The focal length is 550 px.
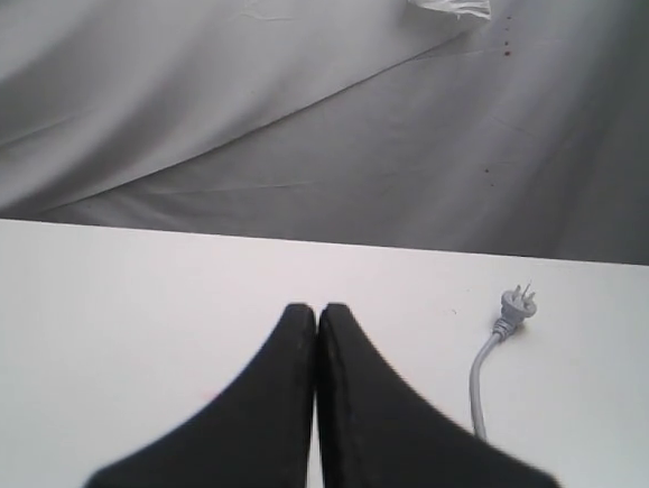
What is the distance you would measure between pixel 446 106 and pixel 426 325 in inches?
28.20

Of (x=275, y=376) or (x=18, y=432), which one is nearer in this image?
(x=275, y=376)

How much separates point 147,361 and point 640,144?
1.055 meters

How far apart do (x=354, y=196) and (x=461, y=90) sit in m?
0.339

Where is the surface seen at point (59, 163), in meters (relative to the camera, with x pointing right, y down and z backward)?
(-0.644, -0.197, -1.329)

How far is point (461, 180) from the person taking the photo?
1.260 m

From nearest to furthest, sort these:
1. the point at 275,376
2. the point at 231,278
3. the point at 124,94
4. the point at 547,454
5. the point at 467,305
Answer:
the point at 275,376
the point at 547,454
the point at 467,305
the point at 231,278
the point at 124,94

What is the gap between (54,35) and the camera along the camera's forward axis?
1.161 meters

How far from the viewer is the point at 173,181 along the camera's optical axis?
1353 millimetres

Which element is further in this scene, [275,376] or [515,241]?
[515,241]

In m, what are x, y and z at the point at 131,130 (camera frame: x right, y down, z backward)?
(-0.453, -0.266, -1.280)

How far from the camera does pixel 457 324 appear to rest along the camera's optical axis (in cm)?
59.4

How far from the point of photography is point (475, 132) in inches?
47.37

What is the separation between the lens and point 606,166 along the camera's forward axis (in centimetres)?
117.7

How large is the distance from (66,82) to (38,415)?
96.1 cm

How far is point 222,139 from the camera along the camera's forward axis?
4.174 ft

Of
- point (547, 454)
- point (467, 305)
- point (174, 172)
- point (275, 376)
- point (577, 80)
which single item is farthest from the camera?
point (174, 172)

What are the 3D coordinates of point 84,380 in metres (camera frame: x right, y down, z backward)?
(-0.231, 0.131, -0.536)

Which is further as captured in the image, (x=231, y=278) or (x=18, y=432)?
(x=231, y=278)

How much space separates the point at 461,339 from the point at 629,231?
0.850m

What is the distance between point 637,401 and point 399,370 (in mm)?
204

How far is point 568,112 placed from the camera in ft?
3.756

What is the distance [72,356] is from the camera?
0.568 m
